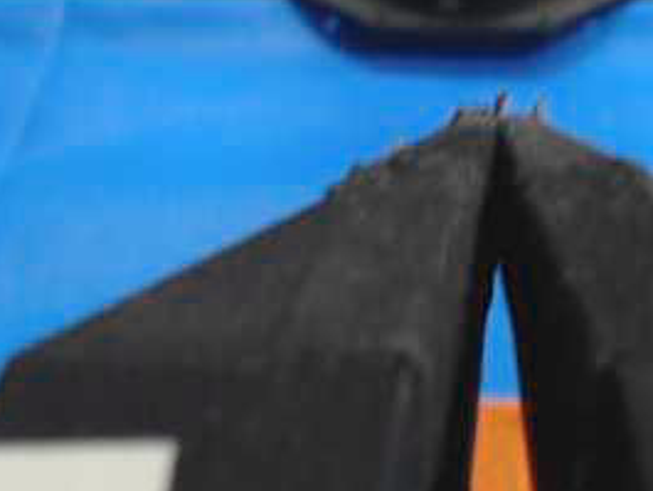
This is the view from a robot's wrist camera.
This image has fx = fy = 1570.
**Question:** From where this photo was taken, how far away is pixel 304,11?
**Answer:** 79.1 cm

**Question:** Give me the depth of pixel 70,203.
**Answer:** 66.3 cm

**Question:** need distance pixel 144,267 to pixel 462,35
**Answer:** 21.6 cm

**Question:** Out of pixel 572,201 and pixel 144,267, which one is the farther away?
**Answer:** pixel 144,267

